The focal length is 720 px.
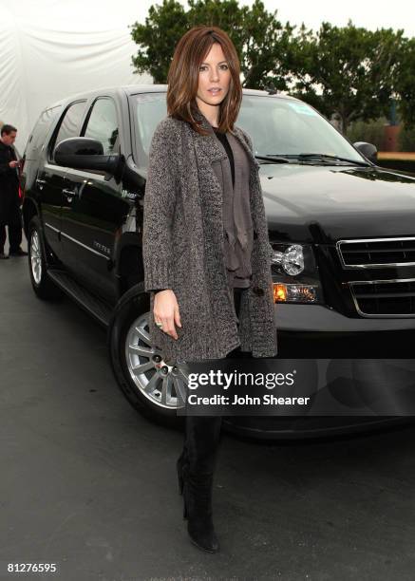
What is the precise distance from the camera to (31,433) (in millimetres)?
3912

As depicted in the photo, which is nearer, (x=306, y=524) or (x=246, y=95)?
(x=306, y=524)

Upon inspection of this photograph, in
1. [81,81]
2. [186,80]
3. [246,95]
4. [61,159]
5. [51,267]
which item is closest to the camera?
[186,80]

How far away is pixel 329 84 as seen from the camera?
32.9m

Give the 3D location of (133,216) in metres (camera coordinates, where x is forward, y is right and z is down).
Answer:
(4.05, -0.42, -0.42)

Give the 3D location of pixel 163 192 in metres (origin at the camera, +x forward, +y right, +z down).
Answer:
(2.45, -0.15, -0.33)

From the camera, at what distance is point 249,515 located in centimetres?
307

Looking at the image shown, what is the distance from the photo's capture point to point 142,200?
396 centimetres

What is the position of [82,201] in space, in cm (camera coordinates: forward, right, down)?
(499, -87, -62)

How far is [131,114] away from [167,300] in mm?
2434

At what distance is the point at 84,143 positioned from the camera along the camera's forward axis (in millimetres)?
4227

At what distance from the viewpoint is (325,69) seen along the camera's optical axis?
3297 centimetres

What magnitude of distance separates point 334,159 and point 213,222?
94.4 inches

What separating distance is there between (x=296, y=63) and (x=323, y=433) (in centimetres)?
3095

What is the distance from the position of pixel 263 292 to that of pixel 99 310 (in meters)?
2.21

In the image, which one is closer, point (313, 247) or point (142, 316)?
point (313, 247)

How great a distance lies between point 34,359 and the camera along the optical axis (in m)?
5.19

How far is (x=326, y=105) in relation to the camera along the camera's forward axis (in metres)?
33.4

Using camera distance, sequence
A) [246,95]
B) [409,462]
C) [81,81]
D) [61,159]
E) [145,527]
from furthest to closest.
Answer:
[81,81] > [246,95] > [61,159] > [409,462] > [145,527]

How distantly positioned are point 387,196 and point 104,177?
1.86 m

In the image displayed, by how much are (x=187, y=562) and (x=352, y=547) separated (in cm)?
66

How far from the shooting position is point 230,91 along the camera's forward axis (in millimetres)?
2631

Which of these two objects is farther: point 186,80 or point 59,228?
point 59,228
